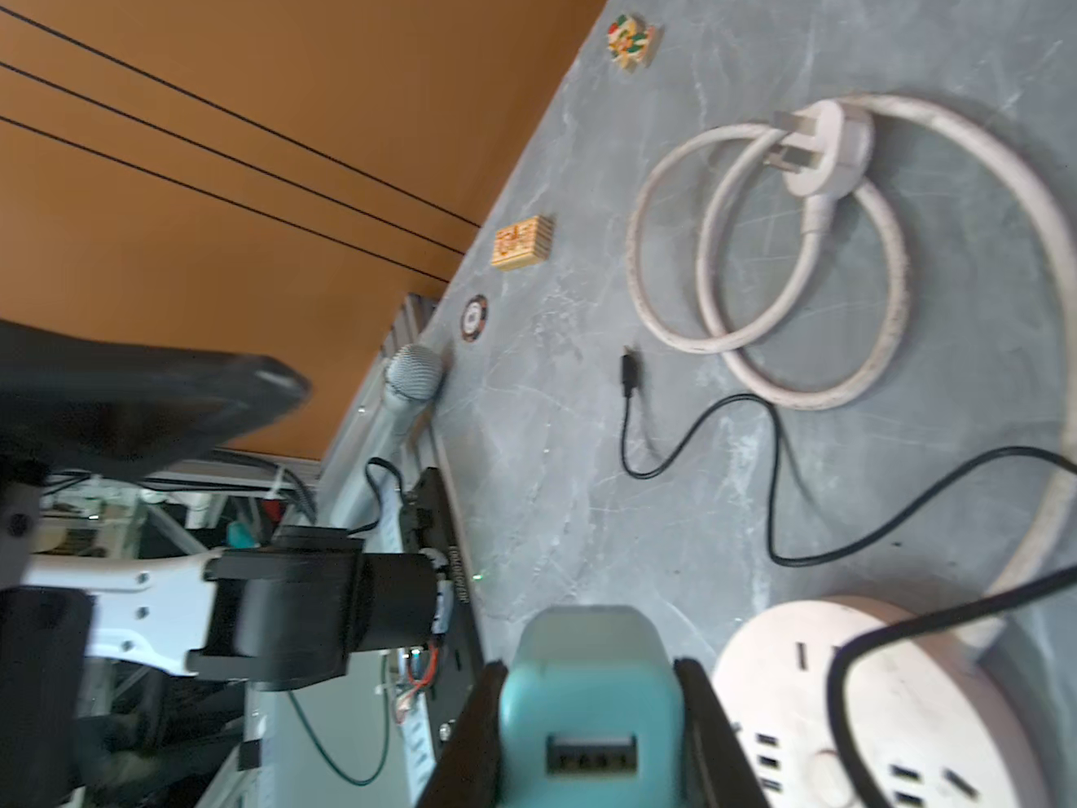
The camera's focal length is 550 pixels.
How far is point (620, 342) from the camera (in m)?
0.34
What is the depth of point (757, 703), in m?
0.20
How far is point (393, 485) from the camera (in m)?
0.53
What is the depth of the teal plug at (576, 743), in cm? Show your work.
True span ≈ 2.4 cm
Endpoints: (500, 743), (681, 743)
Span in pixels = 681 − 500 = 181 px
Depth = focal length × true span / span in pixels = 550 × 2.4 / 181 = 7.3 cm
